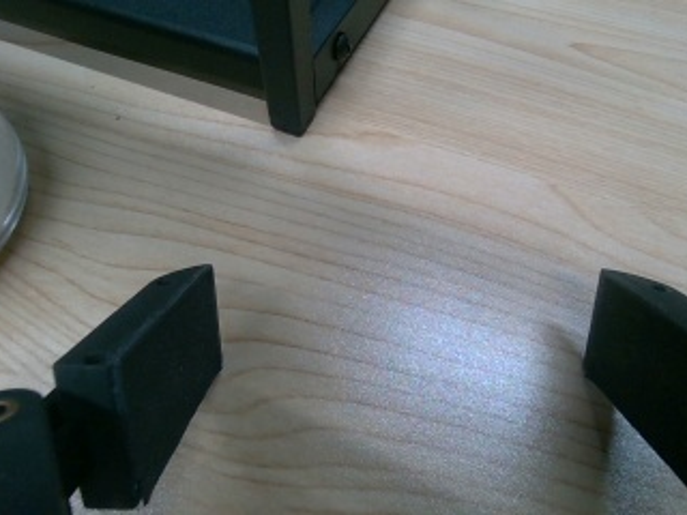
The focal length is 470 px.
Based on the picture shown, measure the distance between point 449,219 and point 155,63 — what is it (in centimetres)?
6.2

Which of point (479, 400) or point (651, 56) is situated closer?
point (479, 400)

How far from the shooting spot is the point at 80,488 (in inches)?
1.58

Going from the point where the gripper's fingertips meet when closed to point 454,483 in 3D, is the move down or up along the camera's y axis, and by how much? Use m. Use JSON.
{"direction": "down", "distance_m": 0.021}

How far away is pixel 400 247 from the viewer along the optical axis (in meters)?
0.071

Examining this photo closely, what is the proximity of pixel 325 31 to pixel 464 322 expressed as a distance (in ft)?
0.168

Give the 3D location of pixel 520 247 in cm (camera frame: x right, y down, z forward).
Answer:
(2.7, -0.1, 7.0)

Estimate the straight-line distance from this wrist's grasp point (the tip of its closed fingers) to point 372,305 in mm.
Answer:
47

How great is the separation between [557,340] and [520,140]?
3.6cm

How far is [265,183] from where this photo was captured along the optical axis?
0.252 feet

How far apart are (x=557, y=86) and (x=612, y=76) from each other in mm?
12

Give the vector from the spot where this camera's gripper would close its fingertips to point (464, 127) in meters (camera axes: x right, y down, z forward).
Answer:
(0.008, -0.029, -0.030)

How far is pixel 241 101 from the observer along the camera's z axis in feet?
0.280

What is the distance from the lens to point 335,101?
8.5 cm

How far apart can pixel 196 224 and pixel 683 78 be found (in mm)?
95

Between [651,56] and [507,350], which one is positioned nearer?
[507,350]

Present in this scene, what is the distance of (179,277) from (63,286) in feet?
0.097

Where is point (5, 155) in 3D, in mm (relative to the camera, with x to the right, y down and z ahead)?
(-49, -15, 69)

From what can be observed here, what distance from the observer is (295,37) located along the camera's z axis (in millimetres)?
65

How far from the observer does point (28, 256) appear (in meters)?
0.072

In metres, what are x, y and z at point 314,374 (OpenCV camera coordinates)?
(-0.004, 0.015, 0.062)

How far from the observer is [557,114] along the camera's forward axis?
0.272ft

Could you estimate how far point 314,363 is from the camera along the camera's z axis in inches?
2.47

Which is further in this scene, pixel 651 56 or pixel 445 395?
pixel 651 56

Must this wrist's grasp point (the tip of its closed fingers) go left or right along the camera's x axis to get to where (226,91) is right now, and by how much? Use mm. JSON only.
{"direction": "left", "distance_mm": 35}
